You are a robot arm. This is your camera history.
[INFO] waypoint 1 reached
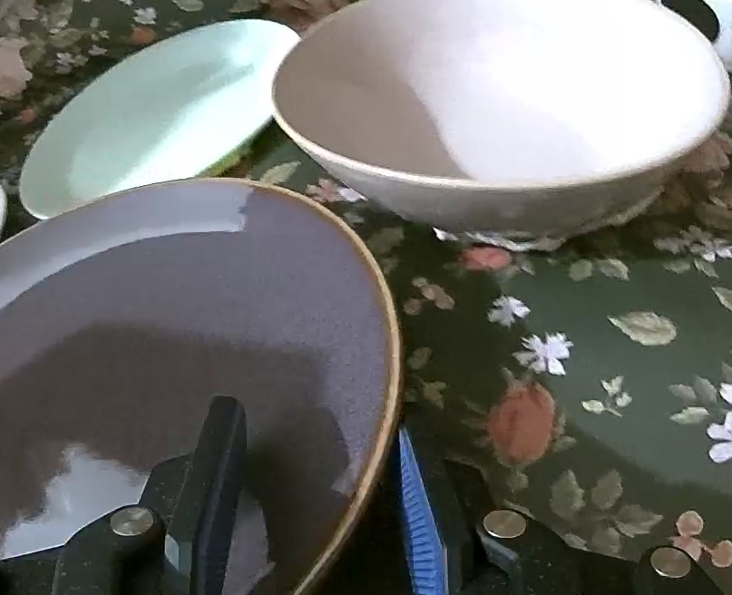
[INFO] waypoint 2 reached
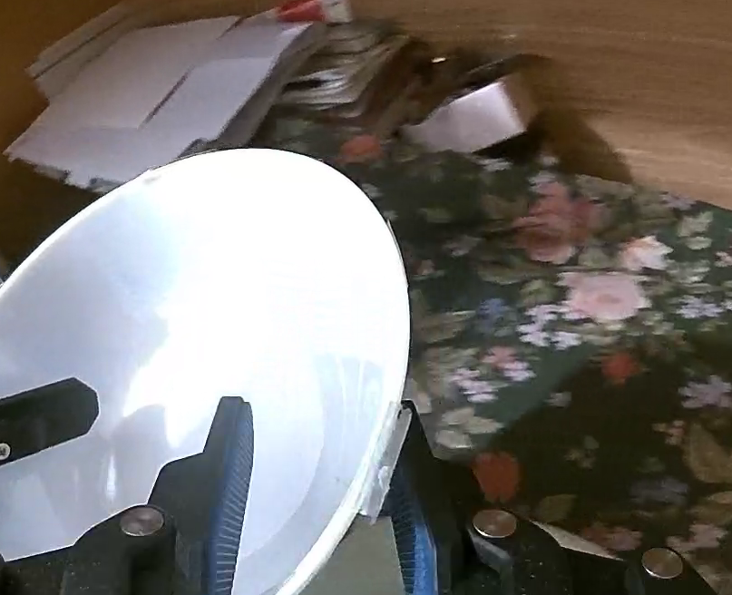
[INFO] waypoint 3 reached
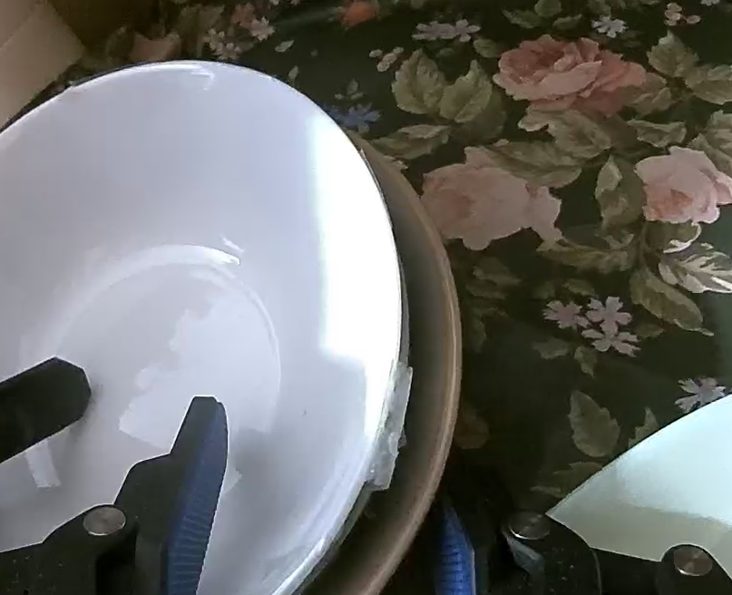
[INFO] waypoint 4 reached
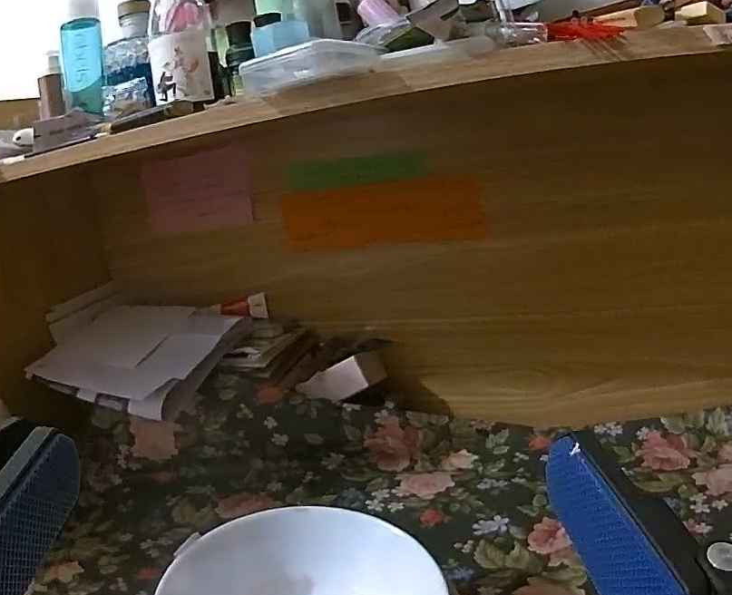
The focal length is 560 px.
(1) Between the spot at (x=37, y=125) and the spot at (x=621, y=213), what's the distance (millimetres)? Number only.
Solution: 526
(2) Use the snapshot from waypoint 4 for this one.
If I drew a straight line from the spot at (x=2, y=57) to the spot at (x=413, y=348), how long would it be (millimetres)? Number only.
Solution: 730
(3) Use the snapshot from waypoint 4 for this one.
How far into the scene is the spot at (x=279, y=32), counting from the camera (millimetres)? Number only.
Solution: 298
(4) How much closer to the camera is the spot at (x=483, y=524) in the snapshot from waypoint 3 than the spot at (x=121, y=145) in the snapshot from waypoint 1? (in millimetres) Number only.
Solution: 218
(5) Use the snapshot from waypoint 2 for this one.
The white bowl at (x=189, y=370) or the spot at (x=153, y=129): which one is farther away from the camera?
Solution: spot at (x=153, y=129)
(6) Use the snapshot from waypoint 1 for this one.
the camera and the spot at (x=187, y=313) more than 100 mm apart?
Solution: Yes.
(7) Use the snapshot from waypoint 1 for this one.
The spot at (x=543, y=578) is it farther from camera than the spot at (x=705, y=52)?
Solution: No.
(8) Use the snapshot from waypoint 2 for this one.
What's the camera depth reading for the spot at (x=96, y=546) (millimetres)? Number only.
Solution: 68
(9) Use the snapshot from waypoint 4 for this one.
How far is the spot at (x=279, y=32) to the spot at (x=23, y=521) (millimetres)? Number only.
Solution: 294
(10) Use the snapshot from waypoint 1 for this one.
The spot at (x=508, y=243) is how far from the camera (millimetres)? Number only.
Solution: 165
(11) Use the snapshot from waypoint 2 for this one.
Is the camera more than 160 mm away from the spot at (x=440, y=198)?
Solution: Yes.
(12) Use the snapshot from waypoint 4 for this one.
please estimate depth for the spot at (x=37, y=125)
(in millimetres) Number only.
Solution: 403
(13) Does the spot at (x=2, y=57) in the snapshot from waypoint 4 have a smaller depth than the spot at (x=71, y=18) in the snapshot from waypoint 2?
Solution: No.
